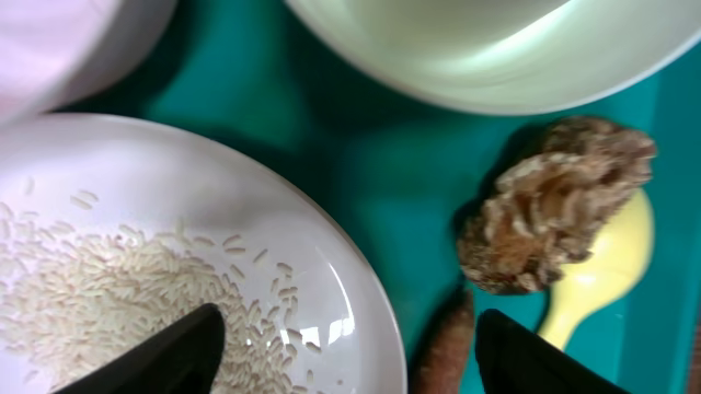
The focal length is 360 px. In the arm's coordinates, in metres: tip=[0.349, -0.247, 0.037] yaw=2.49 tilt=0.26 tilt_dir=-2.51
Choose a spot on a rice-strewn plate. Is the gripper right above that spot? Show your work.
Rice-strewn plate: at (164, 219)
Going straight down, the gripper lands at: (342, 279)
Error right in the image ≈ -0.060 m
Error up in the image ≈ 0.021 m
Image right, in the arm's axes = (cos(yaw), sin(yaw)) = (cos(2.49), sin(2.49)) = (-0.795, 0.606)
Image up, in the arm's axes = (-sin(yaw), cos(yaw)) = (-0.606, -0.795)
Move = error right × image right + error up × image up = -0.060 × (-0.795, 0.606) + 0.021 × (-0.606, -0.795) = (0.035, -0.053) m
New position = tip + move = (0.349, -0.247) + (0.035, -0.053) = (0.384, -0.300) m
Length of the move = √(0.035² + (-0.053)²) = 0.064 m
Lined up (within 0.02 m)? 0.064 ≥ 0.02, so no
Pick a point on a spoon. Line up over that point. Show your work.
Spoon: at (597, 278)
Going straight down, the gripper lands at: (342, 279)
Error right in the image ≈ 0.093 m
Error up in the image ≈ -0.001 m
Image right, in the arm's axes = (cos(yaw), sin(yaw)) = (cos(2.49), sin(2.49)) = (-0.795, 0.606)
Image up, in the arm's axes = (-sin(yaw), cos(yaw)) = (-0.606, -0.795)
Move = error right × image right + error up × image up = 0.093 × (-0.795, 0.606) + (-0.001) × (-0.606, -0.795) = (-0.073, 0.057) m
New position = tip + move = (0.349, -0.247) + (-0.073, 0.057) = (0.276, -0.190) m
Length of the move = √((-0.073)² + 0.057²) = 0.093 m
Lined up to begin with (within 0.02 m)? 0.093 ≥ 0.02, so no
